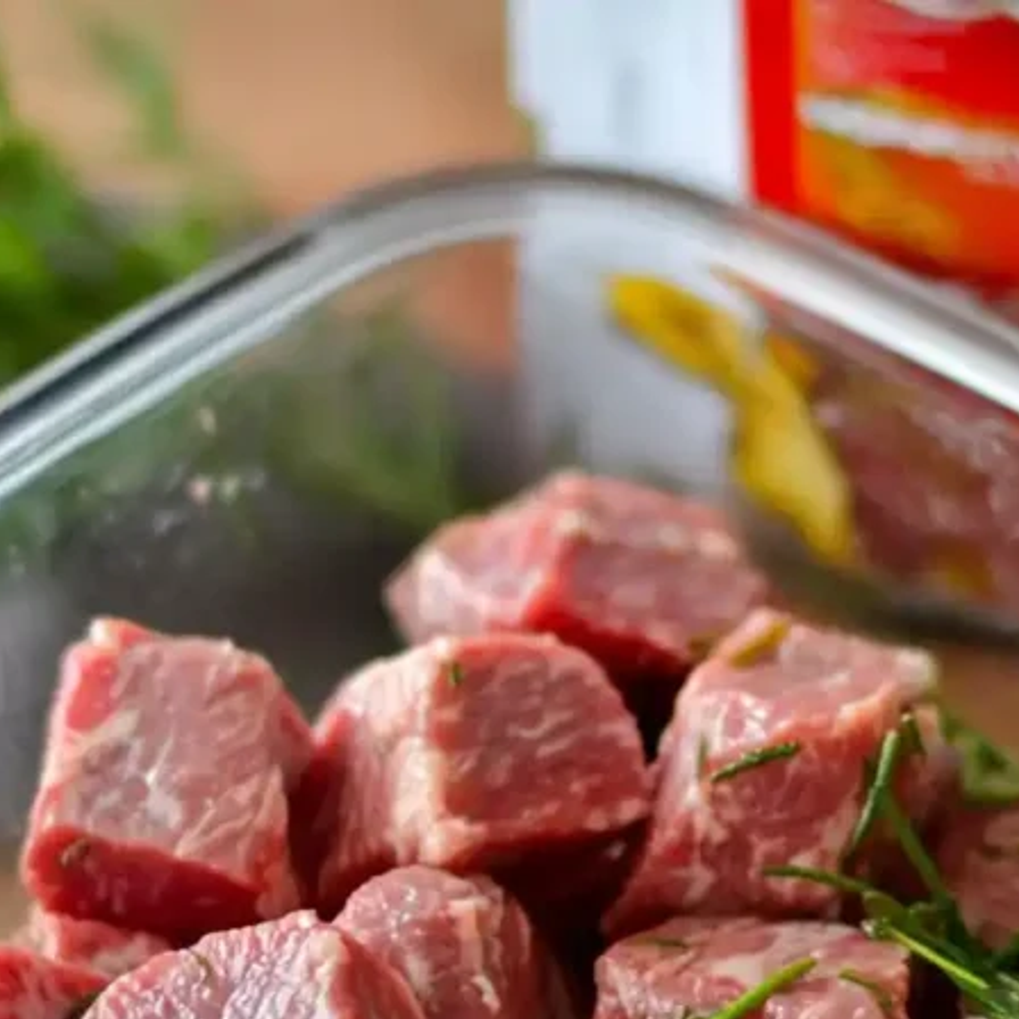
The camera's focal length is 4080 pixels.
- In the real world, how long is the raw meat cube at x=585, y=576, in meters? Leave out the unit.
= 0.04
- Camera distance of the raw meat cube at x=585, y=576, in meters? Leave out the unit.
= 0.39
